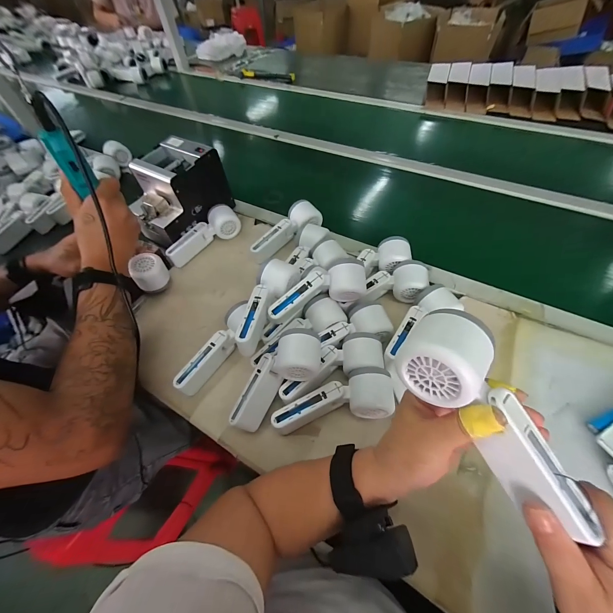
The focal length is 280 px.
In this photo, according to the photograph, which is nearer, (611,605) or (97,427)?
(611,605)

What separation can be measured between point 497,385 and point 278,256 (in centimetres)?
45.1

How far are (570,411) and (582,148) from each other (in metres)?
1.889

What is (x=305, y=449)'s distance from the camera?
0.375 m

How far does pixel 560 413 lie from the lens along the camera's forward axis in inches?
14.56

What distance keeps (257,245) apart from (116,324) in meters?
0.272

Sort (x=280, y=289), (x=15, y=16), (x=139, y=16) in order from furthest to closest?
(x=139, y=16), (x=15, y=16), (x=280, y=289)

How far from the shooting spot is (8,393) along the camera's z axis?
0.859ft

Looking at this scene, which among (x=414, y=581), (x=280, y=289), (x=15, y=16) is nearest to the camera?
(x=414, y=581)

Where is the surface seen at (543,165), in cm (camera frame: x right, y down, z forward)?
(143.8, -85.2, 166.8)

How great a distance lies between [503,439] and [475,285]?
36.1cm

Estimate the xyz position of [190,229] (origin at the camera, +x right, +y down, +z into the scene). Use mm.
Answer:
(-235, -156, 557)

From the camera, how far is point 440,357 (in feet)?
0.618

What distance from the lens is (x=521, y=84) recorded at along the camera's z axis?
2.606 feet

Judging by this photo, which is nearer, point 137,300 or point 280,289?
point 280,289

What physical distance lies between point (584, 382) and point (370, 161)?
0.660 meters

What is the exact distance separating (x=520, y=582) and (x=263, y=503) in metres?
0.268

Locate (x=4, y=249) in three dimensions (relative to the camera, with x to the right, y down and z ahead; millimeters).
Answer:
(-629, -119, 573)

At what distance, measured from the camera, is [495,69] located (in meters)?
0.845

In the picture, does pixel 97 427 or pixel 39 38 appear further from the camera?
pixel 39 38

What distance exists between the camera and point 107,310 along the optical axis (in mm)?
371

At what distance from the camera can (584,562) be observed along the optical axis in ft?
0.579

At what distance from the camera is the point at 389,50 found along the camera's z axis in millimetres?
1869
